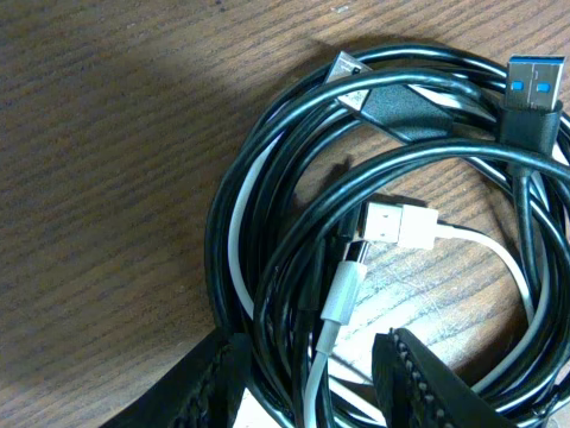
[INFO] nearer to lens (the spot at pixel (563, 228) / the spot at pixel (540, 108)): The spot at pixel (540, 108)
[INFO] the spot at pixel (2, 310) camera depth: 0.11m
[INFO] distance camera to the spot at pixel (552, 357): 0.12m
[INFO] range to the spot at pixel (460, 58): 0.12m
[INFO] the spot at pixel (540, 108) / the spot at pixel (2, 310) distance: 0.15m
[INFO] sensor-to-spot at pixel (299, 120) distance: 0.11m
[INFO] the spot at pixel (445, 32) depth (from camera): 0.13m
